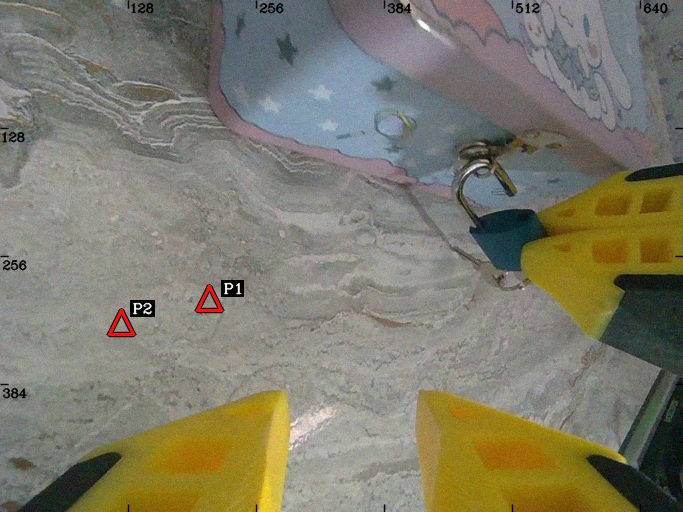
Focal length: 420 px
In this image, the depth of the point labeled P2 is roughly 10.7 centimetres.
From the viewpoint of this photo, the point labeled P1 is 12.3 centimetres away.
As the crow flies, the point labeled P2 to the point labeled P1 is 2.4 centimetres.
